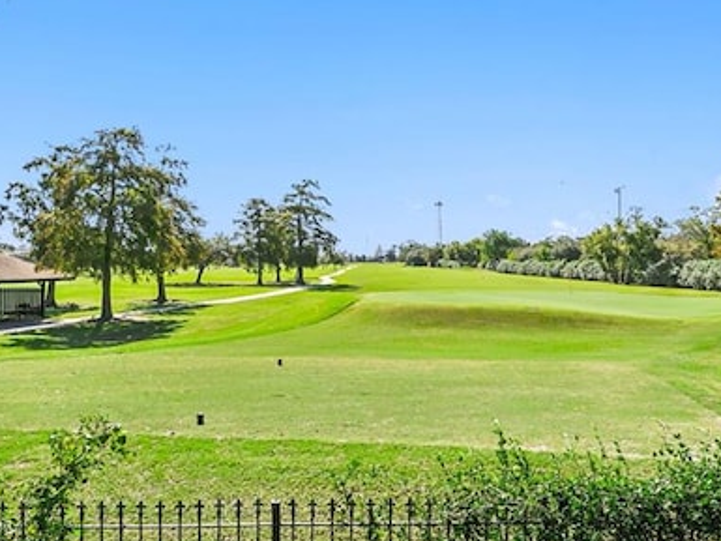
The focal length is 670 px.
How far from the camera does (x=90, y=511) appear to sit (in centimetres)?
736

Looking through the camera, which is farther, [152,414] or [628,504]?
[152,414]

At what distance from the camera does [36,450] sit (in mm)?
9254

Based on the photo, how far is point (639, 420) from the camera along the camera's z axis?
1094cm

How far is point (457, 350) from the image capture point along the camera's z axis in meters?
22.0

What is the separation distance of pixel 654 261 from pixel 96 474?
2394 inches

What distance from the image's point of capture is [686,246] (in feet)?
216

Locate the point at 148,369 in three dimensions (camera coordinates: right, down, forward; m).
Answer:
(-5.37, 2.53, 16.86)

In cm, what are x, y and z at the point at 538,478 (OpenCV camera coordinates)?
(127, 149, 477)

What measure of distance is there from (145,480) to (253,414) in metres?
3.24

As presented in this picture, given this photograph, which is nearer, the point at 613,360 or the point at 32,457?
the point at 32,457

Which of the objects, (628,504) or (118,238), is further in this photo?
(118,238)

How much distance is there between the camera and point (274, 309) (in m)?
36.6

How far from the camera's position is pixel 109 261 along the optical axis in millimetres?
33635

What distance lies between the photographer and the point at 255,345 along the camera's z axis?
75.1ft

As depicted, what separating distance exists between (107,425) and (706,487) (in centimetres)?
373

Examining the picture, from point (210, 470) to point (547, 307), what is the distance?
71.6 ft

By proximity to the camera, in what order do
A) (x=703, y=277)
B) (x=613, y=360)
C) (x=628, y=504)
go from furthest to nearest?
(x=703, y=277), (x=613, y=360), (x=628, y=504)

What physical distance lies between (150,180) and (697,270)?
42.7m

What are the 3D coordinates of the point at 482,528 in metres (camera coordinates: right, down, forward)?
(0.76, 1.63, 4.16)

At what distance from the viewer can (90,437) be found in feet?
13.6

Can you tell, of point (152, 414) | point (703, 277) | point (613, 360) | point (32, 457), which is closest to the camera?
point (32, 457)

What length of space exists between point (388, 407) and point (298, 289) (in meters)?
47.9
